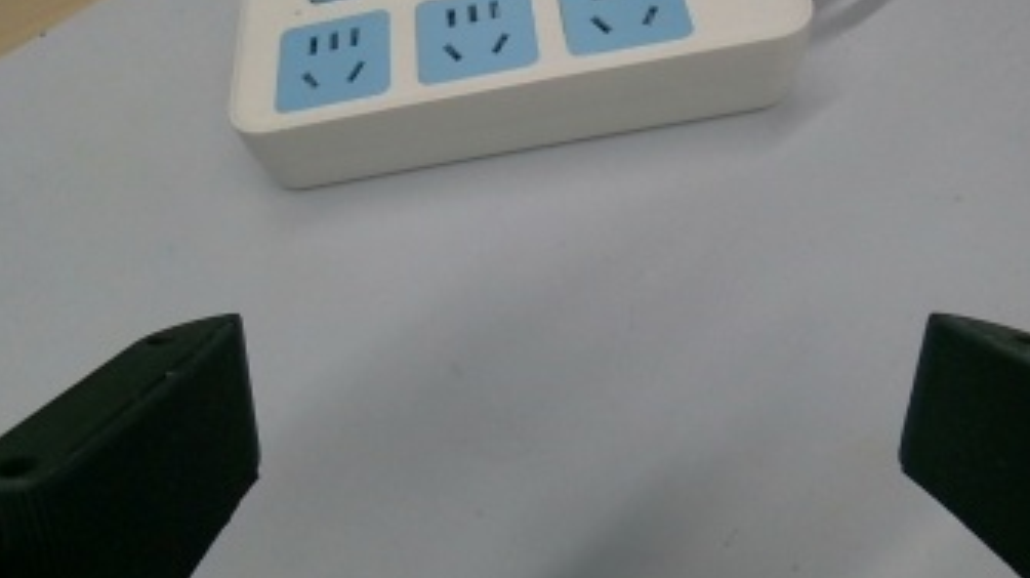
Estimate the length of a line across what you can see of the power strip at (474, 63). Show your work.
Real span ≈ 16.2 cm
Endpoints: (235, 80), (803, 42)
Span in pixels = √((803 - 235)² + (80 - 42)²) = 569 px
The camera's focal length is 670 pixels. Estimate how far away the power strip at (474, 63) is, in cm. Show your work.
Distance = focal length × real span / span in pixels = 670 × 16.2 / 569 = 19.1 cm
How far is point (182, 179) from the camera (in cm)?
22.1
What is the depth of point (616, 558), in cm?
15.4
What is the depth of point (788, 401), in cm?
16.4
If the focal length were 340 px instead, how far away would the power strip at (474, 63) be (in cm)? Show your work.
Distance = focal length × real span / span in pixels = 340 × 16.2 / 569 = 9.7 cm
